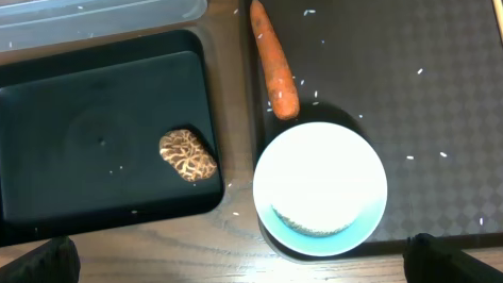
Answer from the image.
<question>Suppose you stand behind the camera facing the same way. Which shoulder, right or left, is the black tray near [65, 116] closer to?</question>
<answer>left</answer>
<question>If a perception system reported the carrot's side relative to the gripper in the camera view with left and right swapped by a bug, which side would it report, left or right?</question>
<answer>left</answer>
